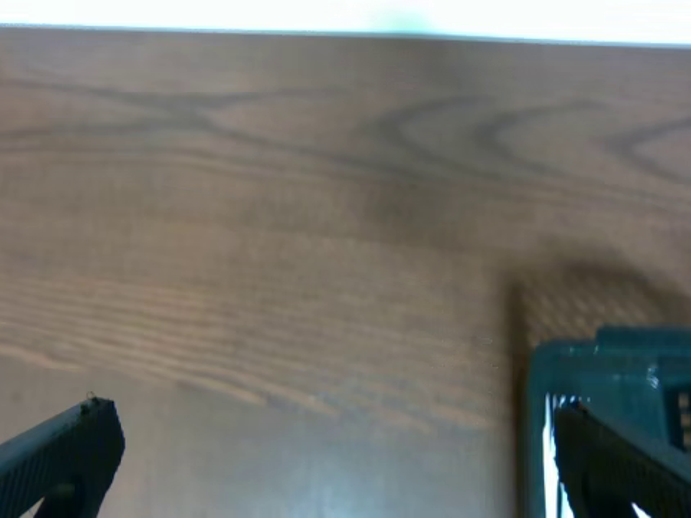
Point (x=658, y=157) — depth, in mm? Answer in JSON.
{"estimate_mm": 392}

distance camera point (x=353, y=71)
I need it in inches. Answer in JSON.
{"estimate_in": 17.5}

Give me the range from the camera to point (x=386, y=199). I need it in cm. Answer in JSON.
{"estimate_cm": 40.6}

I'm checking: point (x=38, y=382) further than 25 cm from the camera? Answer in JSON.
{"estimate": true}

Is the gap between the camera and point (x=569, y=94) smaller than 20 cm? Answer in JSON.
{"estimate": false}

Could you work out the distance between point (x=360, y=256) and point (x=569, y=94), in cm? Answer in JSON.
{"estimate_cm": 23.4}

